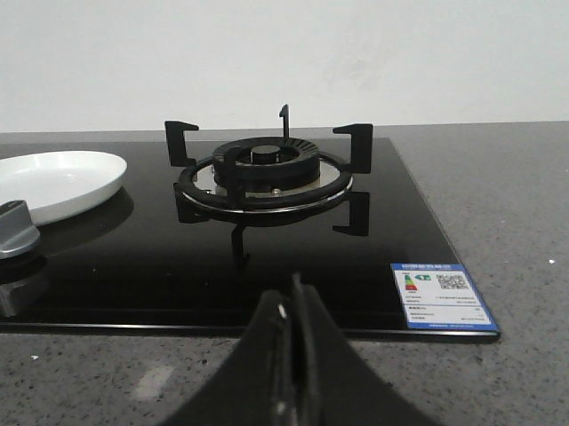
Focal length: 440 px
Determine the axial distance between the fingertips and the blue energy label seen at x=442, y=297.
Estimated 12.2 centimetres.
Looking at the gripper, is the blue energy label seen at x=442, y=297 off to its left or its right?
The blue energy label seen at x=442, y=297? right.
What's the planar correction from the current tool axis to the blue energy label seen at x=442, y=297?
Go 8.9 centimetres to the right and 7.0 centimetres down.
